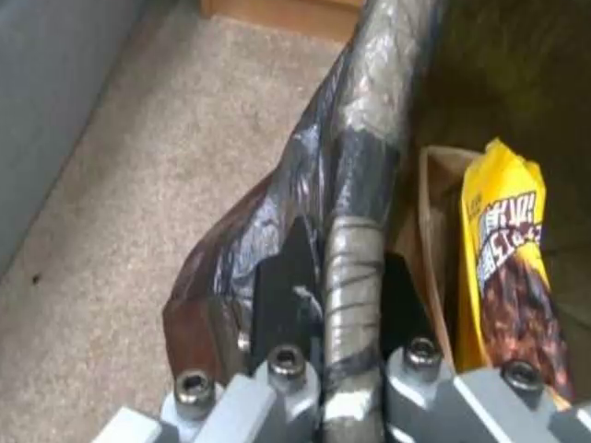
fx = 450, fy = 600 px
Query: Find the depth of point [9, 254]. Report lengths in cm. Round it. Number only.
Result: 45
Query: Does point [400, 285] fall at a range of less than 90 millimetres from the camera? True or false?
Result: False
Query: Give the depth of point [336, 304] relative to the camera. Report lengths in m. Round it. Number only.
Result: 0.10
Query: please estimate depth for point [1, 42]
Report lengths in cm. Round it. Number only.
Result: 40
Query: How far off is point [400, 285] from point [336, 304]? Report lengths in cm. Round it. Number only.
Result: 3
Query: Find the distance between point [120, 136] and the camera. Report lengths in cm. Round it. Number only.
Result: 57
